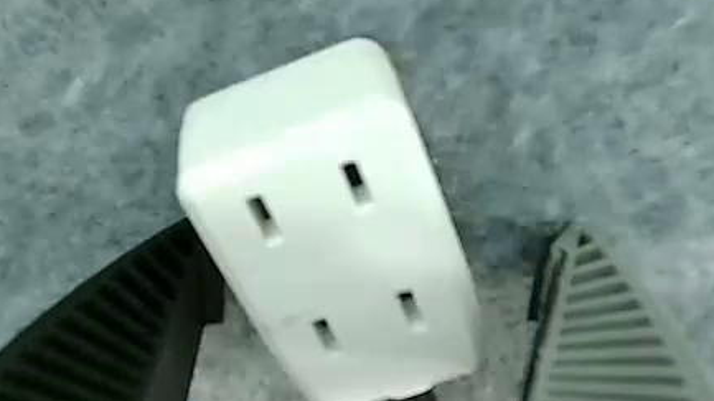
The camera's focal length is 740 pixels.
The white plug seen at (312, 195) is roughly 3 cm across.
